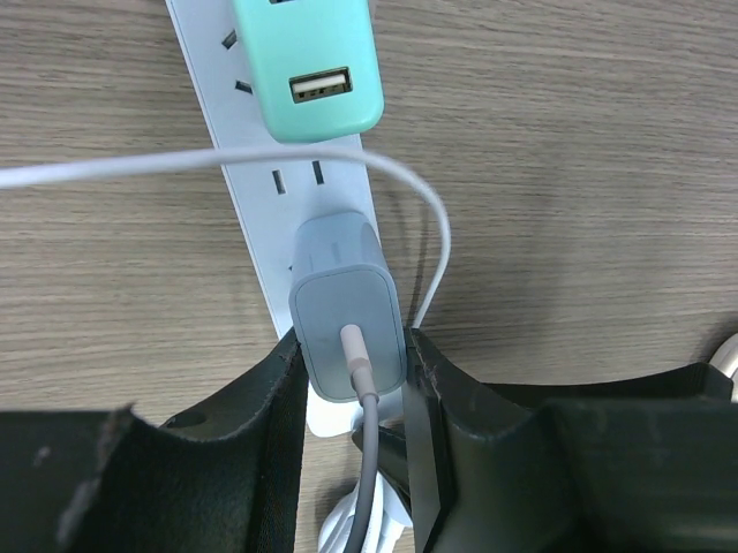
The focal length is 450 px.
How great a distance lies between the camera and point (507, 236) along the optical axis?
0.200 m

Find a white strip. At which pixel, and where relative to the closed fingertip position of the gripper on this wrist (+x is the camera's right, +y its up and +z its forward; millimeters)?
[260,173], offset (-30, 50, -12)

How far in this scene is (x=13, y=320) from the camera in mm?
168

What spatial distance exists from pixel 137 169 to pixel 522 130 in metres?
0.146

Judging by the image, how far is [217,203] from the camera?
167 mm

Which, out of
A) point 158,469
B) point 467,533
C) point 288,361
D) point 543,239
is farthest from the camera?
point 543,239

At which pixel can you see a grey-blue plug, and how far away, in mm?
[347, 304], 114 mm

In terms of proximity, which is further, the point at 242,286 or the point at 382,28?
the point at 242,286

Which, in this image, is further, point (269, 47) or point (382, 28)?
point (382, 28)

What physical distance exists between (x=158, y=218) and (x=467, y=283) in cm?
13.1

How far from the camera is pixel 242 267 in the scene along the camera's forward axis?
0.589 ft

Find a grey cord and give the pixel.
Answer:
[369,472]

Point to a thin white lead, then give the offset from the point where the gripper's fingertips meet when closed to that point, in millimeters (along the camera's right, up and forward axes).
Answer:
(174, 161), offset (-65, 59, 8)

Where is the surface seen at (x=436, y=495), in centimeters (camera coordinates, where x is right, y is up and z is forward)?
(1.3, -4.1, 8.5)

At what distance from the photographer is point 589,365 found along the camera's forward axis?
0.805ft

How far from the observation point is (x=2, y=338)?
0.169m

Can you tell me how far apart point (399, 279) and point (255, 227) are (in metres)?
0.072

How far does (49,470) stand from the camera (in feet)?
0.102

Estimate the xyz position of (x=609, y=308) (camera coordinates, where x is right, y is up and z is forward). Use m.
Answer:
(0.123, -0.015, 0.231)

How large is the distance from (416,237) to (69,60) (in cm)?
13.4

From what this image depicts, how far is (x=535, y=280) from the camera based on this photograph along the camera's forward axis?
0.214 meters

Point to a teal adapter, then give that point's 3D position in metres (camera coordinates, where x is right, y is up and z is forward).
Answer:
[313, 69], at (-0.011, 0.041, 0.088)
